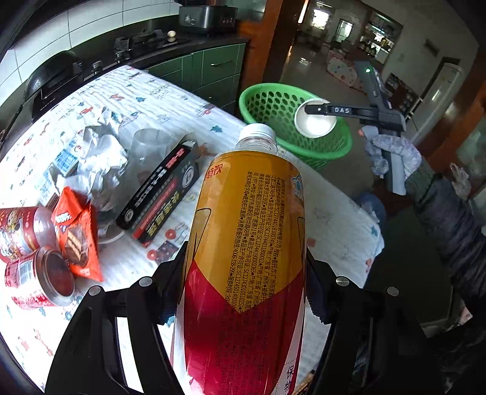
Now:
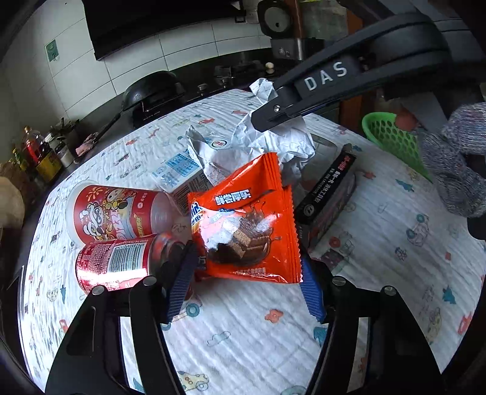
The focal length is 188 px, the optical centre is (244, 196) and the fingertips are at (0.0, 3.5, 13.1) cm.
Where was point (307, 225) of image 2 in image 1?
[127, 230]
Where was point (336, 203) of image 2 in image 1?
[163, 200]
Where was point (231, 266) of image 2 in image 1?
[77, 266]
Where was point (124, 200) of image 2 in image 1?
[17, 222]
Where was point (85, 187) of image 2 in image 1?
out of view
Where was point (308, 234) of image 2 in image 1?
[132, 235]
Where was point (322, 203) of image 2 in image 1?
[141, 207]
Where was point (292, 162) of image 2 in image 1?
[111, 173]
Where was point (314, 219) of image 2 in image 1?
[133, 223]
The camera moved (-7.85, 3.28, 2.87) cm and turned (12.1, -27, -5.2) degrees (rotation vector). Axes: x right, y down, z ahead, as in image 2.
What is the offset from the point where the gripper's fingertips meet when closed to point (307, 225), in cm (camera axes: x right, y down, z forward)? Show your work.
Same point in image 1: (127, 230)
Lens distortion: too large to triangulate
Estimated depth ~ 12.9 cm
Right of the camera ~ 4.5 cm
Down from the camera ~ 2.1 cm
From the fingertips = (right, down, depth) - fingertips = (4.5, 2.1, 12.9) - (0.0, 3.5, 13.1) = (4.5, -1.4, -0.2) cm
Would the fingertips close on that exact spot? maybe
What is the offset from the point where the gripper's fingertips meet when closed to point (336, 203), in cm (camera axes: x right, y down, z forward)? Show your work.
Same point in image 1: (163, 200)
Lens distortion: too large to triangulate
Estimated depth ~ 15.7 cm
Right of the camera ~ 8.3 cm
Down from the camera ~ 0.6 cm
From the fingertips = (right, down, depth) - fingertips = (8.3, 0.6, 15.7) - (0.0, 3.5, 13.1) = (8.3, -2.9, 2.6) cm
Would the fingertips close on that exact spot? no
